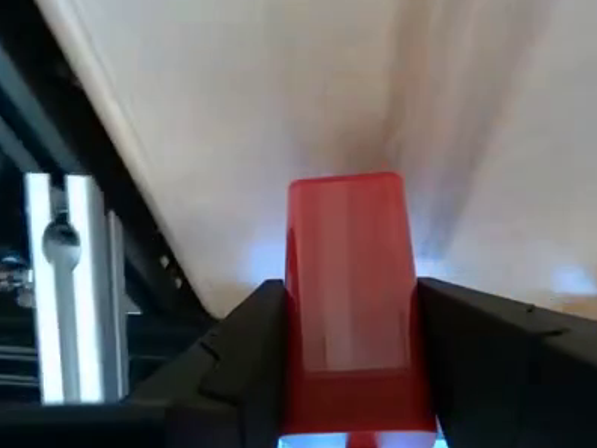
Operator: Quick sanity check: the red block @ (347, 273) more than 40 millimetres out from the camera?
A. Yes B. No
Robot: A.
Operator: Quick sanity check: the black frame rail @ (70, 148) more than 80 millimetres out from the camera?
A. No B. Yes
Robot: B.
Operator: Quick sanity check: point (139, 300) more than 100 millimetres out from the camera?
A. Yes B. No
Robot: A.
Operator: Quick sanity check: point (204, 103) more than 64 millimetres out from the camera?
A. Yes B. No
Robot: A.
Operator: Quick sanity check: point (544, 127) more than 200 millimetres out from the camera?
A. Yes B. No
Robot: B.
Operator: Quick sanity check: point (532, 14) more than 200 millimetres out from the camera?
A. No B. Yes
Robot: A.
